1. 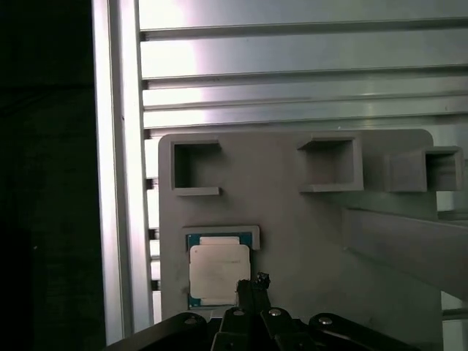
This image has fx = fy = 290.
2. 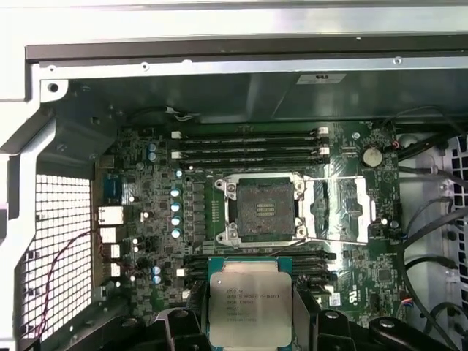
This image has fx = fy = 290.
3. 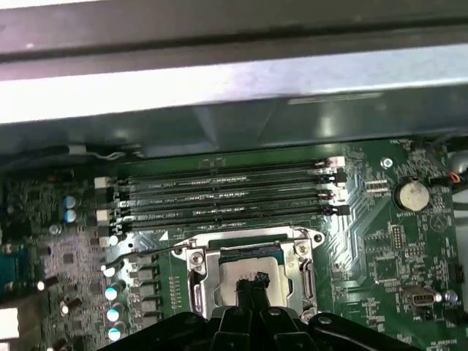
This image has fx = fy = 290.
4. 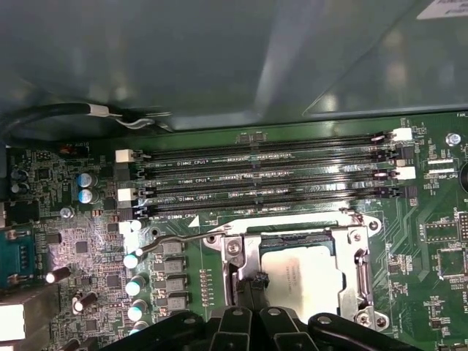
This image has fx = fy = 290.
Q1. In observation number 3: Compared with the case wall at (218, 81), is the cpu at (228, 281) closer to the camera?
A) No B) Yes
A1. A

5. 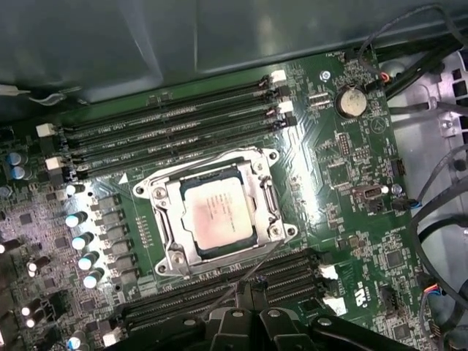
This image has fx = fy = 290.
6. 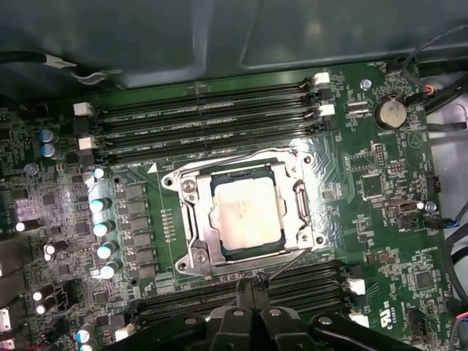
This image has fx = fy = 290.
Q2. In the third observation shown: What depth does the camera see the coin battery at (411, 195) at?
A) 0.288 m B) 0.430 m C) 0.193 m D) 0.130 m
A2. C

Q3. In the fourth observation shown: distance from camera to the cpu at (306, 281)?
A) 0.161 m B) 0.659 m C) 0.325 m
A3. A

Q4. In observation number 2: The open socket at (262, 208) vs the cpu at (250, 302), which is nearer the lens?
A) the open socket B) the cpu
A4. B

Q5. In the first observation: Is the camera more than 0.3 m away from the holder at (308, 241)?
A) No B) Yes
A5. A

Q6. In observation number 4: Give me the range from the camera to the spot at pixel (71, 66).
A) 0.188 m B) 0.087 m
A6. B

